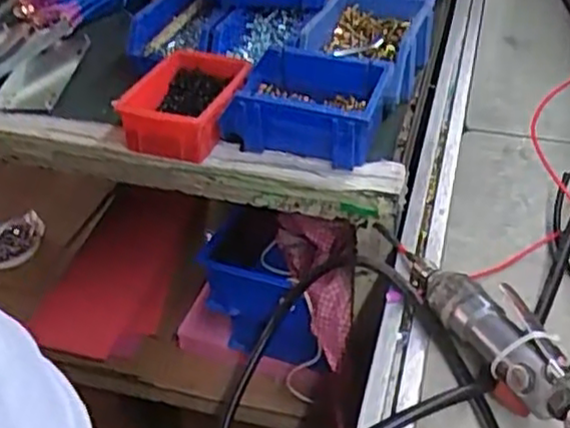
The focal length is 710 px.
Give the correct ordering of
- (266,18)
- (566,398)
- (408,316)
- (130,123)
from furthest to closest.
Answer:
1. (266,18)
2. (130,123)
3. (408,316)
4. (566,398)

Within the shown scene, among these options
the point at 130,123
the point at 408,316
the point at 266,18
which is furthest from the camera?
the point at 266,18

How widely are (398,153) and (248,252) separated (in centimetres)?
43.8

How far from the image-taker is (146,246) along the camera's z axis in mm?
1207

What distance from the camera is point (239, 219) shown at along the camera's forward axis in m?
1.103

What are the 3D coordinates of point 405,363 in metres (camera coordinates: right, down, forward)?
(0.096, 0.118, 0.570)

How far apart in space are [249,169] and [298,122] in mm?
67

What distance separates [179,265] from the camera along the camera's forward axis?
119.9 cm

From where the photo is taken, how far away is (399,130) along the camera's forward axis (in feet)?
2.518

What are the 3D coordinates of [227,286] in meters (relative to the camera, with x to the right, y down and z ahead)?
(-0.070, 0.088, 0.881)

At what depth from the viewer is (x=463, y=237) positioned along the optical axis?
2.172 ft

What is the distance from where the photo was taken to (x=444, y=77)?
95.8 centimetres

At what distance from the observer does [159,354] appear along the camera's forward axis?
1.026m

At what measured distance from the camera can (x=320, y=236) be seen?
0.877 meters

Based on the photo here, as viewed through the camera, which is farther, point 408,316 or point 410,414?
point 408,316

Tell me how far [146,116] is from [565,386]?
438 millimetres

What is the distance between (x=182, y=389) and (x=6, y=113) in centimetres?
43.1

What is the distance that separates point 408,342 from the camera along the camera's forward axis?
58.1 cm

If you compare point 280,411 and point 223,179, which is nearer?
point 223,179

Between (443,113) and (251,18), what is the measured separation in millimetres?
266

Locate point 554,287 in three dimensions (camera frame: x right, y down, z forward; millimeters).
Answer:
(233, 63, 614)

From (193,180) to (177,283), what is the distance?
0.509 metres

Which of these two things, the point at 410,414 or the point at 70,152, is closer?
the point at 410,414
